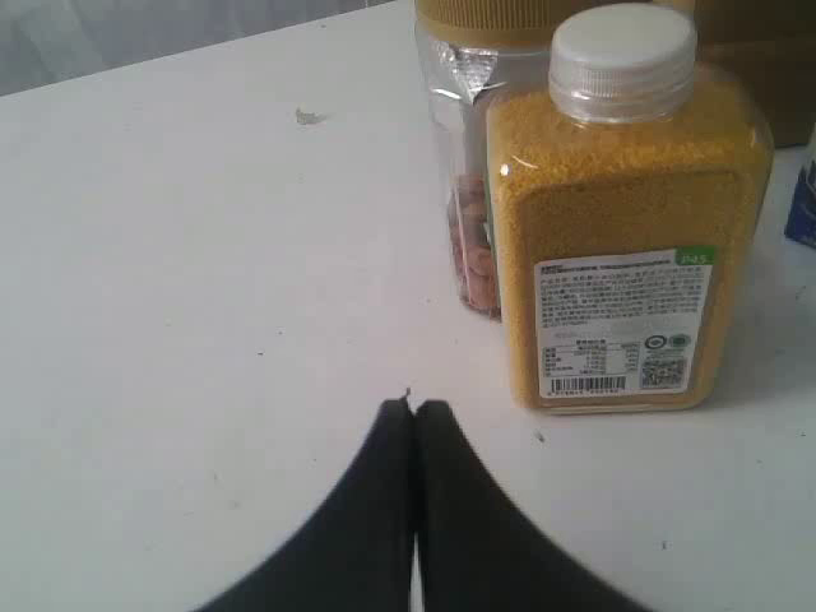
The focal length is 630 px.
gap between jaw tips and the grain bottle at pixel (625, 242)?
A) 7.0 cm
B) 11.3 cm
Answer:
B) 11.3 cm
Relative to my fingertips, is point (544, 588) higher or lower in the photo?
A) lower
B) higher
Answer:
A) lower
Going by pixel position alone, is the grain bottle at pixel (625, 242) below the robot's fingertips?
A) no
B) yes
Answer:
A) no
